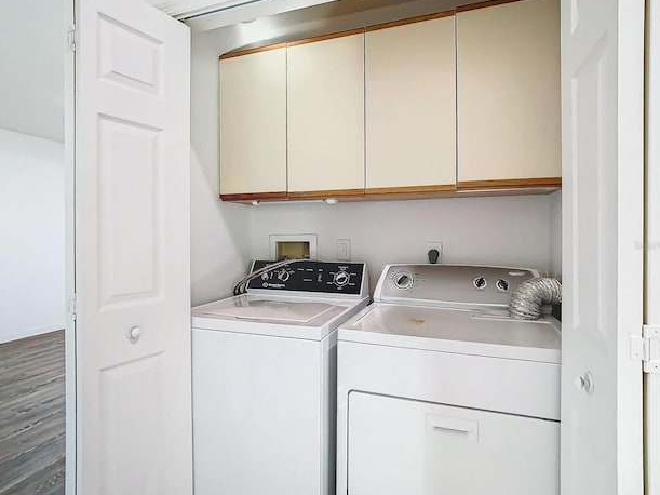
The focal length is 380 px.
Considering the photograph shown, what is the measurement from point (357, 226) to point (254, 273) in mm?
642

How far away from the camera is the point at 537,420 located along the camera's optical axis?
3.77 ft

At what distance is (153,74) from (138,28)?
0.15 m

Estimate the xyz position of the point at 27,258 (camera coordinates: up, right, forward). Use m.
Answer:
(-0.08, -2.27, 2.82)

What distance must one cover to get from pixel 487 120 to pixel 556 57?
32 cm

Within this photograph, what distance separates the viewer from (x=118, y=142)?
128 centimetres

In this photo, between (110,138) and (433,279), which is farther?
(433,279)

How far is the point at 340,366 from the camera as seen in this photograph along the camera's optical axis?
1.38m

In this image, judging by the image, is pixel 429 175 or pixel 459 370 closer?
pixel 459 370

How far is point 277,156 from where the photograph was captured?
6.34 ft

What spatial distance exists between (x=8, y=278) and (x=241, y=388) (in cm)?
281

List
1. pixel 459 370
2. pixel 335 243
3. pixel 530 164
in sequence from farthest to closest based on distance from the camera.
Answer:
pixel 335 243, pixel 530 164, pixel 459 370

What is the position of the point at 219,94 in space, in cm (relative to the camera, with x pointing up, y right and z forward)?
(84, -60, 205)

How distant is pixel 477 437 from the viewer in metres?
1.21

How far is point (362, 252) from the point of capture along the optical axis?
2.14 metres

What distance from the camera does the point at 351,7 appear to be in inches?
79.9

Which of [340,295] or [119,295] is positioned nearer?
[119,295]

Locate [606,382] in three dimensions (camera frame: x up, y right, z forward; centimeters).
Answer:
(-27, 55, 75)

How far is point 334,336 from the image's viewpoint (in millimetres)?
1504

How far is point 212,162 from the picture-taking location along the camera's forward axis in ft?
6.62

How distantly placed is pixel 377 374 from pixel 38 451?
2.21 m

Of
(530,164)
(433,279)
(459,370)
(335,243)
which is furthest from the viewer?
(335,243)

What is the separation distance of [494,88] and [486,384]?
1146mm
